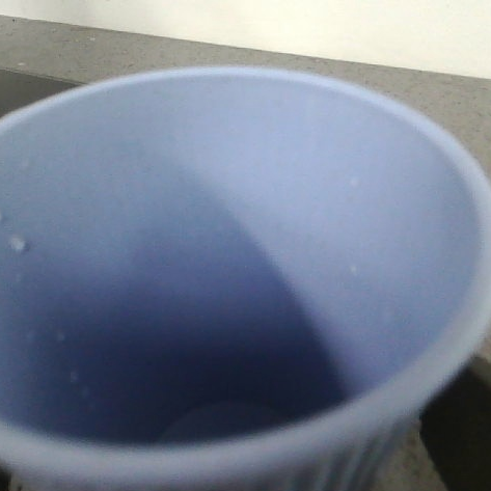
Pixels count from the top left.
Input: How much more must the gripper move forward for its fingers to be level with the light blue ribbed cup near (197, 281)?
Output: 0.018 m.
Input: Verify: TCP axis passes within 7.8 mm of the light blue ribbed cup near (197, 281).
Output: No.
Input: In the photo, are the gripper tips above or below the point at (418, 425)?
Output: Above.
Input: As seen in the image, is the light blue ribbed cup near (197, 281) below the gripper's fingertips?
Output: No.
